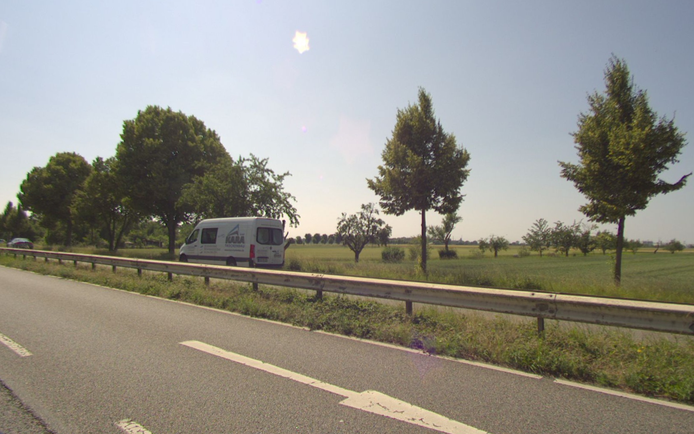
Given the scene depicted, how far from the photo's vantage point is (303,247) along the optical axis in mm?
18834

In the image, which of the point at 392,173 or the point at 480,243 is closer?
the point at 392,173

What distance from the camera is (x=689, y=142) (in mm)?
17129

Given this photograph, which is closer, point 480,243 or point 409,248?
point 409,248

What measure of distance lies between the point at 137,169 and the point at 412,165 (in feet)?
85.6

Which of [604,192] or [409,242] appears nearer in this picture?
[604,192]

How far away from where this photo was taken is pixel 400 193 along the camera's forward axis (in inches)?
916

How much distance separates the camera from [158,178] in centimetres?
3582

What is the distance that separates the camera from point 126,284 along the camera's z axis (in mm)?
11753

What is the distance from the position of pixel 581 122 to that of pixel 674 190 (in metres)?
4.53

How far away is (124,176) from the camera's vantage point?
36.5 meters

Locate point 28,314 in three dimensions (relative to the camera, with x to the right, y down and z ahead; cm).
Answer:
(-603, 179, 795)

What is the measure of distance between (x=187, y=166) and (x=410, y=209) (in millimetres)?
23745

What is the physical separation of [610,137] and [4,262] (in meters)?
29.5

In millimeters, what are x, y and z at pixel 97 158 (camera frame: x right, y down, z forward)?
(-23365, -5271, 39728)

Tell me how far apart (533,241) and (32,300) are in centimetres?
7814

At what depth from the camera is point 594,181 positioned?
17886mm

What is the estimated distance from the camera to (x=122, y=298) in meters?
10.1

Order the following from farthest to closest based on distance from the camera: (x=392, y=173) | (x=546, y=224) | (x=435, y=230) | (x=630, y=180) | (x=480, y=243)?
(x=546, y=224), (x=480, y=243), (x=435, y=230), (x=392, y=173), (x=630, y=180)

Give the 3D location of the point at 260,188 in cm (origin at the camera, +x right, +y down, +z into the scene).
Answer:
(-650, -206, 3221)

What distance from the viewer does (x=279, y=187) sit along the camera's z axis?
34472 millimetres

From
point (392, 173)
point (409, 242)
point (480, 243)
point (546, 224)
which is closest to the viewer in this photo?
point (392, 173)

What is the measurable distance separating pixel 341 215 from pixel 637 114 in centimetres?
3036
